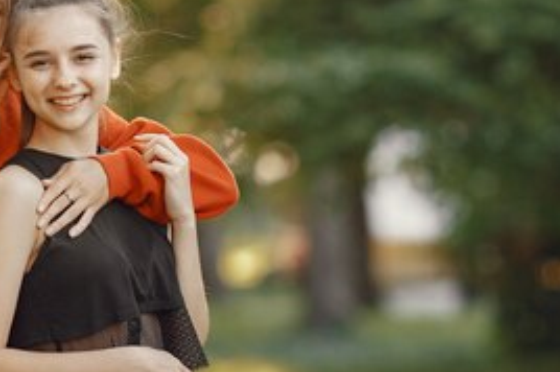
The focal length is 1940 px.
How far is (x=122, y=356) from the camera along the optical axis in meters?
3.25

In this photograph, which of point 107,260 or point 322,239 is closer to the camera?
point 107,260

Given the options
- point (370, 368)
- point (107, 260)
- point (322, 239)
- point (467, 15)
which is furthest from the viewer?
point (322, 239)

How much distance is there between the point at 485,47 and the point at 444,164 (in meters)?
1.14

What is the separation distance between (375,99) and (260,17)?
1.41 metres

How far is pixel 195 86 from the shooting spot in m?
17.5

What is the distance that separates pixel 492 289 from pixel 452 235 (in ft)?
11.7

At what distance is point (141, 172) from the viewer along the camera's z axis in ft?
11.0

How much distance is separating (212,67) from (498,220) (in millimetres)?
3431

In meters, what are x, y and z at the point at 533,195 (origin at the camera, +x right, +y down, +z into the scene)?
(2.29, 0.09, 17.64)

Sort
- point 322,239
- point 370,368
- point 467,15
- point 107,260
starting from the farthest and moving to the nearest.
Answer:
1. point 322,239
2. point 370,368
3. point 467,15
4. point 107,260

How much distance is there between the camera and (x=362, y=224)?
33725 millimetres

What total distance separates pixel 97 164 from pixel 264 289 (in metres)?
46.4

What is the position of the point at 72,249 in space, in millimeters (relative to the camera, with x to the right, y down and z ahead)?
(-349, 107, 3249)

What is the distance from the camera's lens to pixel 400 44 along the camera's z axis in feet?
55.9

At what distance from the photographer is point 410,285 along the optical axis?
51.4m

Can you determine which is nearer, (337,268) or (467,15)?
(467,15)

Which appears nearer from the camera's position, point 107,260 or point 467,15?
point 107,260

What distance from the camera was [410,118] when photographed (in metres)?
16.9

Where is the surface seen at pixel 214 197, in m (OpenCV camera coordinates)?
(-0.12, 0.02, 3.57)

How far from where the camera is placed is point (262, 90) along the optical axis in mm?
16719

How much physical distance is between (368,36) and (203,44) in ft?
6.31

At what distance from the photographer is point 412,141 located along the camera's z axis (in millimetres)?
18168
